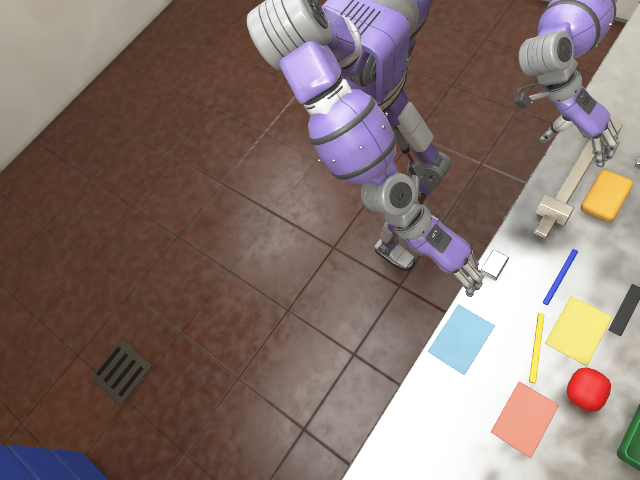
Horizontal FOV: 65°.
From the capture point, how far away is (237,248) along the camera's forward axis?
2280 millimetres

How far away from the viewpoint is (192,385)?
2037mm

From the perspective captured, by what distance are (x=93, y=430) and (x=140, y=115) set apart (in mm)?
1651

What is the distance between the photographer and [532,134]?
224.5 centimetres

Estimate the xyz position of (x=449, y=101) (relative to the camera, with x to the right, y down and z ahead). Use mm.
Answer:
(628, -671, 2413)

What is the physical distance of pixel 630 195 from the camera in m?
1.148

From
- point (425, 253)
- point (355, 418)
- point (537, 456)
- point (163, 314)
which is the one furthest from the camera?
point (163, 314)

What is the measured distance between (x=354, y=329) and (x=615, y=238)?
1100 millimetres

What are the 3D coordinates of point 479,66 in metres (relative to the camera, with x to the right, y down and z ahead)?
(0.792, -0.861, 2.471)

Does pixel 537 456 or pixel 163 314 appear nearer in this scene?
pixel 537 456

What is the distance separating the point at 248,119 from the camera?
2610mm

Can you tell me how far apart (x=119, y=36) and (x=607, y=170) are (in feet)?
9.282

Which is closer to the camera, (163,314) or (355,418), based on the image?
(355,418)

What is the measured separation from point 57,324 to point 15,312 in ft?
0.830

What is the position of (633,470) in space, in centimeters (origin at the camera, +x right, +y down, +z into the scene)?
(57.8, 42.5, 91.8)

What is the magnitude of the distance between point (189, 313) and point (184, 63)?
1.540m

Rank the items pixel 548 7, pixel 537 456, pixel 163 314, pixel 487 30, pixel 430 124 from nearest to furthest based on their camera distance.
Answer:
pixel 548 7, pixel 537 456, pixel 163 314, pixel 430 124, pixel 487 30

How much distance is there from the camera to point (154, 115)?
2755 mm

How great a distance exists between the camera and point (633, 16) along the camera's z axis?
4.492 feet

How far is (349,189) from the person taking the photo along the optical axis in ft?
7.557

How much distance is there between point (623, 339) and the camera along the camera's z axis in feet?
3.340

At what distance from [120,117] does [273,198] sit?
1.116 m

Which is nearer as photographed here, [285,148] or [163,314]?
[163,314]
